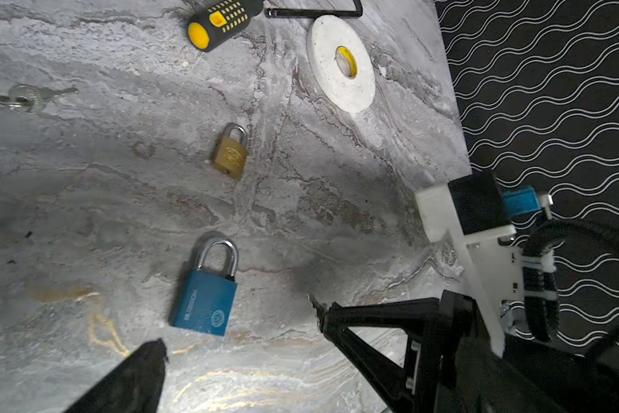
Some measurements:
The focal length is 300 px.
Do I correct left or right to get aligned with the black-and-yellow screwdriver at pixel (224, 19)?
I'm going with left.
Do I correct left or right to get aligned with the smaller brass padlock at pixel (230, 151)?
I'm going with left.
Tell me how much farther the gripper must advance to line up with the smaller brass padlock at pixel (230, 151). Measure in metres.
Around 0.172 metres forward.
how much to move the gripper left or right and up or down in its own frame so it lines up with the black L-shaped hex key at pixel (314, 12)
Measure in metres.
The sideways and vertical offset from the gripper's axis to the black L-shaped hex key at pixel (314, 12) is 0.007 metres right and 0.096 metres up.
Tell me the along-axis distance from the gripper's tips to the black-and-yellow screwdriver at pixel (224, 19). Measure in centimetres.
Around 21.7 centimetres forward.
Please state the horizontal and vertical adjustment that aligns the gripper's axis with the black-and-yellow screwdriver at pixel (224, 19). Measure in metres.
The gripper should go 0.068 metres left and 0.089 metres up.
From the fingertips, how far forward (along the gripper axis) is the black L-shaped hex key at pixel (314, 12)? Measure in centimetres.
Approximately 36.0 centimetres.
